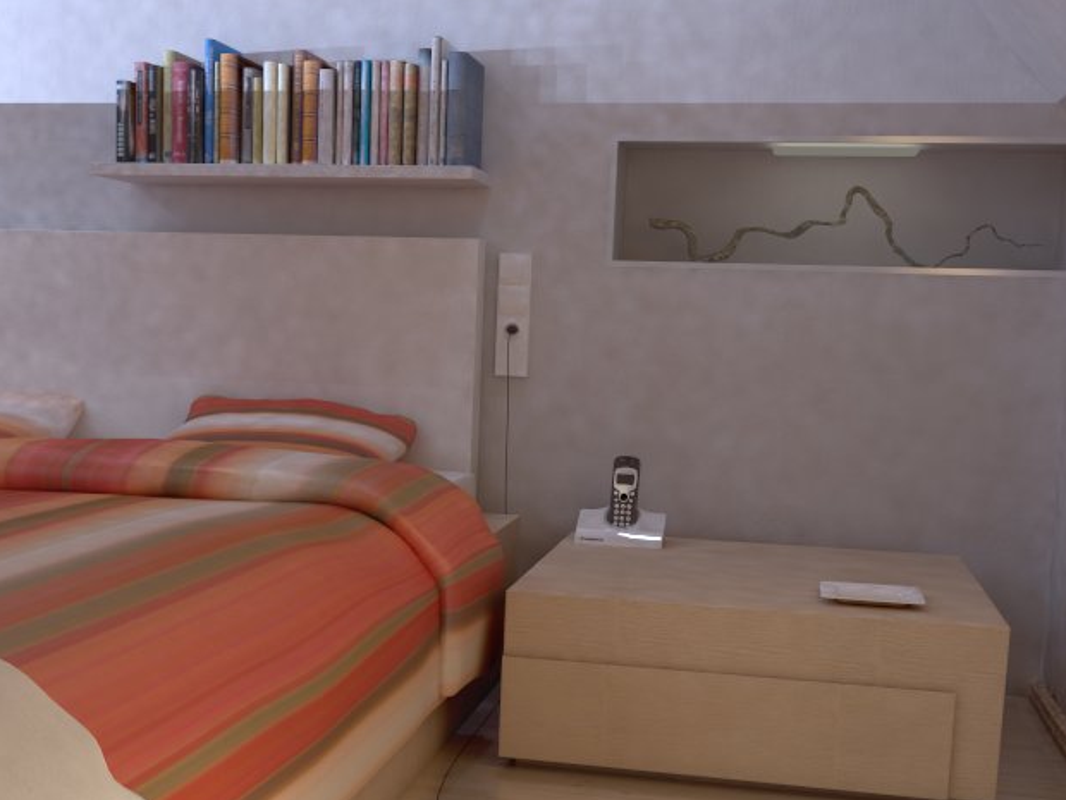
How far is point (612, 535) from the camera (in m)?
3.361
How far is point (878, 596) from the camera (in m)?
2.755
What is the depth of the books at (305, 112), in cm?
354.9
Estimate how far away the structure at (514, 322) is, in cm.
361.3
